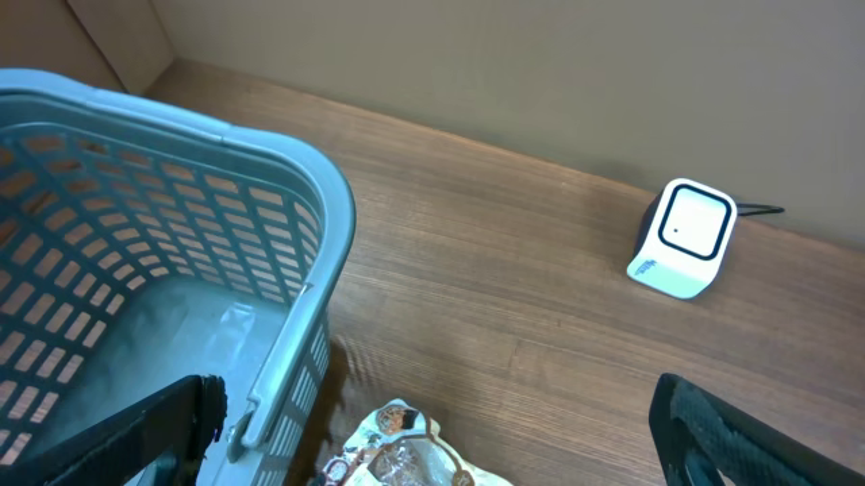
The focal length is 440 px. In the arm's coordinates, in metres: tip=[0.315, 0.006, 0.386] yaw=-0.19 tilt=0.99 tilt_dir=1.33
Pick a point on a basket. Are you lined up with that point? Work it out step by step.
Basket: pixel (179, 213)
Where the gripper would land, going straight down: (402, 476)
Offset right in the image ≈ -0.205 m
Offset up in the image ≈ 0.194 m
Image right, in the arm's axes = (cos(yaw), sin(yaw)) = (cos(-0.19), sin(-0.19)) = (0.982, -0.189)
Image up, in the arm's axes = (-sin(yaw), cos(yaw)) = (0.189, 0.982)
Move = offset right · image right + offset up · image up = -0.205 · (0.982, -0.189) + 0.194 · (0.189, 0.982) = (-0.165, 0.229) m
Goal = tip + move = (0.315, 0.006) + (-0.165, 0.229) = (0.150, 0.235) m
Length of the move = √((-0.165)² + 0.229²) = 0.282 m
Lined up (within 0.02 m)? 0.282 ≥ 0.02, so no
